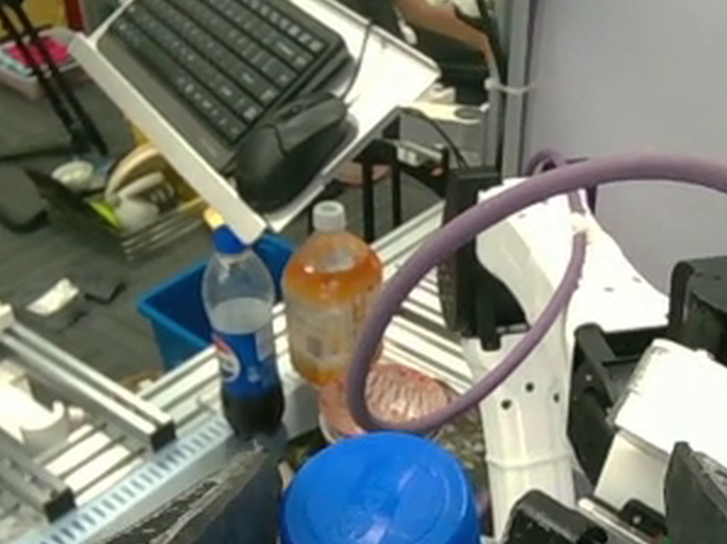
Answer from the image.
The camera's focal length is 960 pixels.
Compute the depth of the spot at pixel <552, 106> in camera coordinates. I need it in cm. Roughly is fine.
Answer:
84
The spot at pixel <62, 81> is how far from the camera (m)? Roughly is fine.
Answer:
3.29
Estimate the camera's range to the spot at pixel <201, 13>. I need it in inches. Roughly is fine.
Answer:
36
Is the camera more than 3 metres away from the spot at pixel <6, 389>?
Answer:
No
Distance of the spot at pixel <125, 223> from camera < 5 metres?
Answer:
Yes
